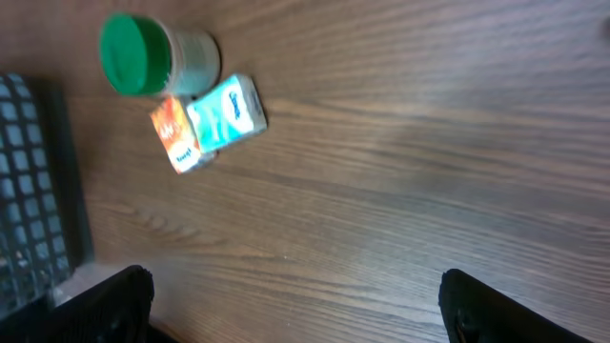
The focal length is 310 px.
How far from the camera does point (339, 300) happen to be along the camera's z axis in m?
0.301

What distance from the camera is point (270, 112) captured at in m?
0.296

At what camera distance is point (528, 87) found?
192 millimetres

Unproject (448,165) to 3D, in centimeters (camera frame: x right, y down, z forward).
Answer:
(10.7, -0.3, 22.5)

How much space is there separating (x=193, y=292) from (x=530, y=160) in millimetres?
415

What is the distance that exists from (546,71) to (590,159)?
59 mm

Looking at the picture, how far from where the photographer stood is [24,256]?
1.513ft

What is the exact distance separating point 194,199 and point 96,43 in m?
0.258

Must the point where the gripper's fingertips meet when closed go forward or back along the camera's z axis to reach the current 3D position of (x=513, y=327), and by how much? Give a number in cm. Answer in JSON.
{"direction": "back", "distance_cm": 3.2}

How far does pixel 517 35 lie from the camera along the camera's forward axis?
189 millimetres

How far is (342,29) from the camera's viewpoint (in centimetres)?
24.3

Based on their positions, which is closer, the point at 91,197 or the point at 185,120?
the point at 185,120

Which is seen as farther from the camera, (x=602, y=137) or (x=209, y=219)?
(x=209, y=219)

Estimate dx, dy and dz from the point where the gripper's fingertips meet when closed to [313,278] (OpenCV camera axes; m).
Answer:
(0.011, 0.075, 0.218)

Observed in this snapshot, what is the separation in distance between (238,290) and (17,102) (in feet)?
1.349

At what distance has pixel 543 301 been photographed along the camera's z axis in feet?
0.695

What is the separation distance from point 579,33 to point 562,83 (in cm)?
2.7

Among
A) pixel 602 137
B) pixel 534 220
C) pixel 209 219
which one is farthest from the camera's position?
pixel 209 219

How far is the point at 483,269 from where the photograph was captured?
8.96 inches

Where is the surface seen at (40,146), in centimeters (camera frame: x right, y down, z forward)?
(-39.6, -3.6, 46.3)

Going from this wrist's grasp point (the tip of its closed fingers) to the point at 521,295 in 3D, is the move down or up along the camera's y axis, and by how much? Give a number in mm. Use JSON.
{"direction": "down", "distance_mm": 55}

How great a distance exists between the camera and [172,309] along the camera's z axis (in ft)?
1.518

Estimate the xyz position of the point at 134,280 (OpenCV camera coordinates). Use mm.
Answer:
(-46, 31, 85)

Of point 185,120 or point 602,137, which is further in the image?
point 185,120

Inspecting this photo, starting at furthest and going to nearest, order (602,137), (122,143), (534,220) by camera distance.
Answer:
1. (122,143)
2. (534,220)
3. (602,137)

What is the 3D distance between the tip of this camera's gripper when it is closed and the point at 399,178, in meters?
0.172

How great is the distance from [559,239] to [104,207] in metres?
0.580
